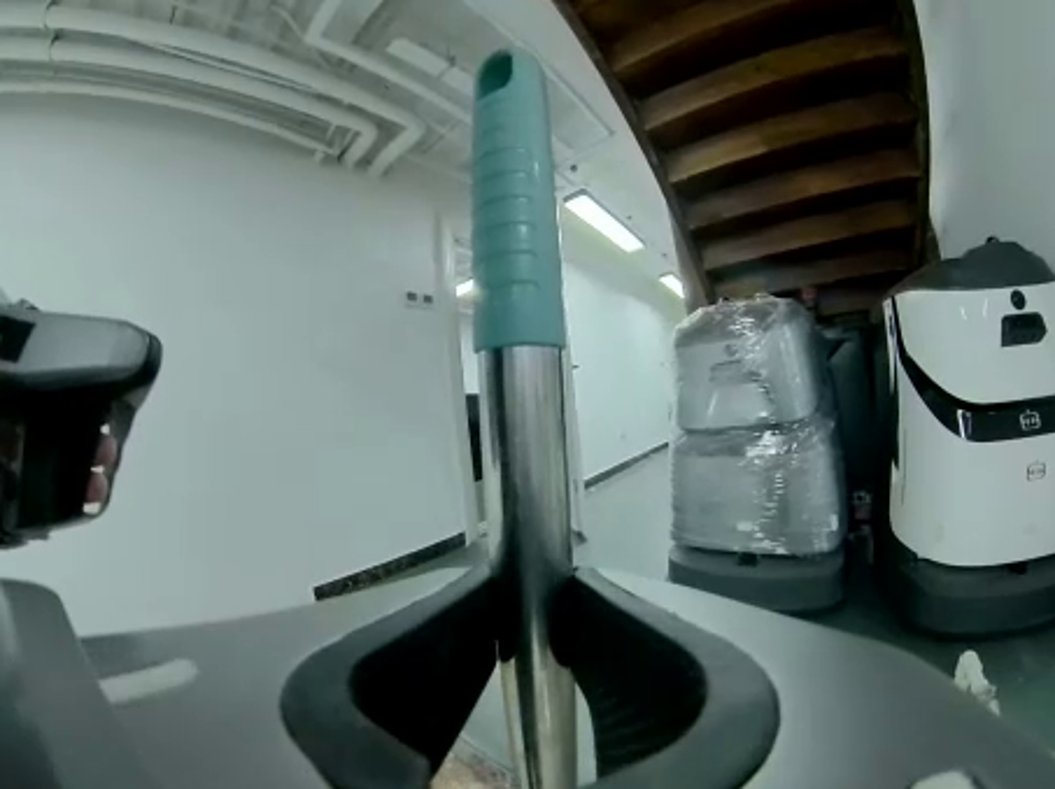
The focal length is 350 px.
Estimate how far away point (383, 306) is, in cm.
173.9
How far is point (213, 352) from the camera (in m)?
1.09
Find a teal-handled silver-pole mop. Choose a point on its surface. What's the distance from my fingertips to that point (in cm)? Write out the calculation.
Where the fingertips would meet: pixel (513, 555), depth ≈ 10.7 cm
Teal-handled silver-pole mop: pixel (515, 243), depth ≈ 10.3 cm
Ahead = object depth − fingertip depth = 10.3 − 10.7 = -0.4 cm
Right of the fingertips ≈ 0.1 cm
Down from the fingertips ≈ -9.8 cm
Total distance = √(ahead² + right² + down²) = √((-0.4)² + 0.1² + (-9.8)²) = 9.8 cm
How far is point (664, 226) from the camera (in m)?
3.27
